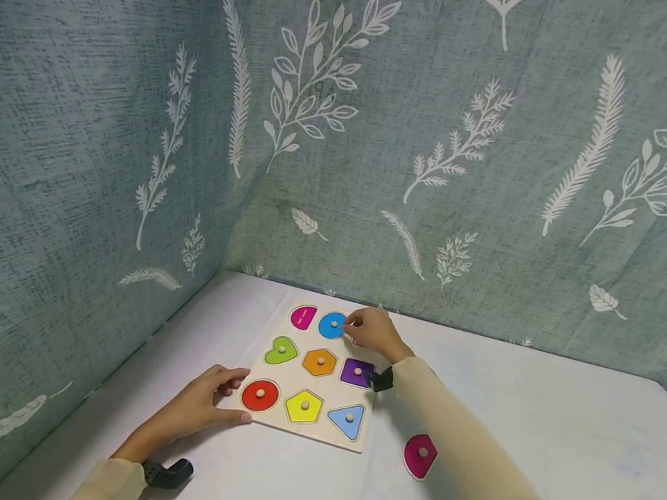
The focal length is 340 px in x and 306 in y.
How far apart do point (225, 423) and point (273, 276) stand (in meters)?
0.38

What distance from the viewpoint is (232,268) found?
2.776ft

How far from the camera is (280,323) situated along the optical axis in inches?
28.07

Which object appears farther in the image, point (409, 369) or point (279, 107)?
point (279, 107)

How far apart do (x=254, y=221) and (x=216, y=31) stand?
16.00 inches

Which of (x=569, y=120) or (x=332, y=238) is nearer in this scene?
(x=569, y=120)

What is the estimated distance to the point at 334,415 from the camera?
21.83 inches

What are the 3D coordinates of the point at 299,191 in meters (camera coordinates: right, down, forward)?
(-0.070, -0.135, 0.725)

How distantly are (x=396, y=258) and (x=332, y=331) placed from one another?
21.4 cm

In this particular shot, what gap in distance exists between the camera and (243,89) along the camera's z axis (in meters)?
0.57

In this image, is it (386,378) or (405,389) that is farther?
(386,378)

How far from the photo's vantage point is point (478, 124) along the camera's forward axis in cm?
56.2

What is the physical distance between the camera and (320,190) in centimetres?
71.5

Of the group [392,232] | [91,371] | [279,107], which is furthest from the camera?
[392,232]

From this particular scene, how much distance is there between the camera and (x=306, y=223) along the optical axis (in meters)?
0.76

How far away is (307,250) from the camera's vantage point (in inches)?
30.94

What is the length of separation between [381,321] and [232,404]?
0.916 ft

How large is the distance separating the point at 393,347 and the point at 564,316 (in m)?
0.39

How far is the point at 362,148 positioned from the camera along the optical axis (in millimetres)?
651

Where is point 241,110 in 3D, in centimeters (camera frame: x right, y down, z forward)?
(-15.4, -25.9, 58.7)

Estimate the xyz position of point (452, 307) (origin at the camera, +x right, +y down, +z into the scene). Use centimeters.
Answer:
(26.0, 14.0, 73.8)

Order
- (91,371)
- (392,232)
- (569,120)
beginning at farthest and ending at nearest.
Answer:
(392,232) → (569,120) → (91,371)

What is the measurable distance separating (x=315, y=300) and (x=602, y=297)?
1.904ft
